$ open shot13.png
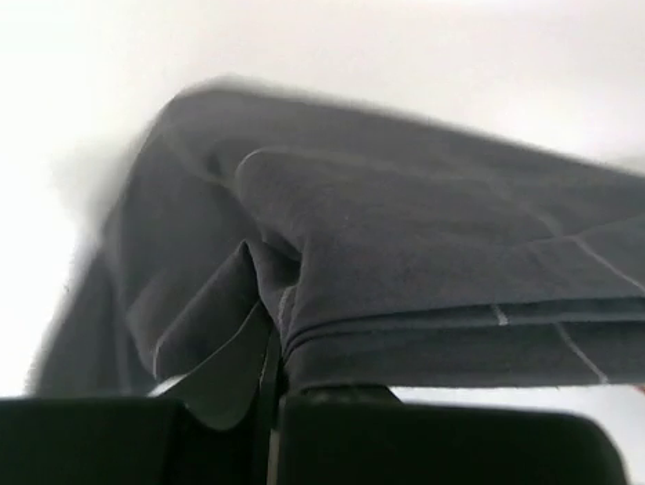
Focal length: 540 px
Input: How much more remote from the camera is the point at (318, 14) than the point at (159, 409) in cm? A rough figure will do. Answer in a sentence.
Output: Compared with the point at (159, 409), the point at (318, 14) is farther from the lens by 34 centimetres.
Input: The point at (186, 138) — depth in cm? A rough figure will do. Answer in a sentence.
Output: From the lens, the point at (186, 138) is about 32 centimetres away.
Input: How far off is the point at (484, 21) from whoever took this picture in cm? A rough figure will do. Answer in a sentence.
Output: Looking through the camera, the point at (484, 21) is about 44 centimetres away.
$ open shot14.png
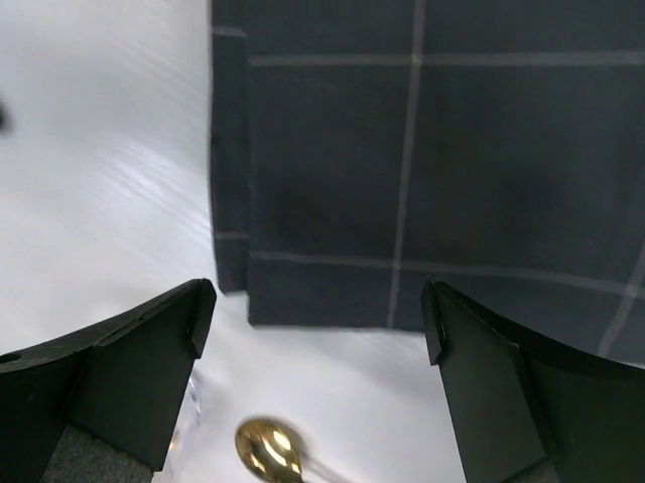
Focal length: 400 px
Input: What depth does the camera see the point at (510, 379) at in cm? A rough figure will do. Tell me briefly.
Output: The point at (510, 379) is at a depth of 8 centimetres.
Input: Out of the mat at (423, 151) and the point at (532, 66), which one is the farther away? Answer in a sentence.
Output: In this photo, of the mat at (423, 151) and the point at (532, 66), the more distant one is the mat at (423, 151).
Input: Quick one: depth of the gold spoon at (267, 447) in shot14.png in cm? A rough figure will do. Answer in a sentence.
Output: The camera is separated from the gold spoon at (267, 447) in shot14.png by 24 centimetres.
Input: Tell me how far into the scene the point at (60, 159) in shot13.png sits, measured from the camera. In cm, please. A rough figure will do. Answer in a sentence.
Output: The point at (60, 159) in shot13.png appears at a camera distance of 32 centimetres.
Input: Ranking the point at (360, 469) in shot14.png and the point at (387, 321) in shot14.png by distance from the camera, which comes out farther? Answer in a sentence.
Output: When the point at (360, 469) in shot14.png and the point at (387, 321) in shot14.png are compared by camera distance, the farther is the point at (360, 469) in shot14.png.
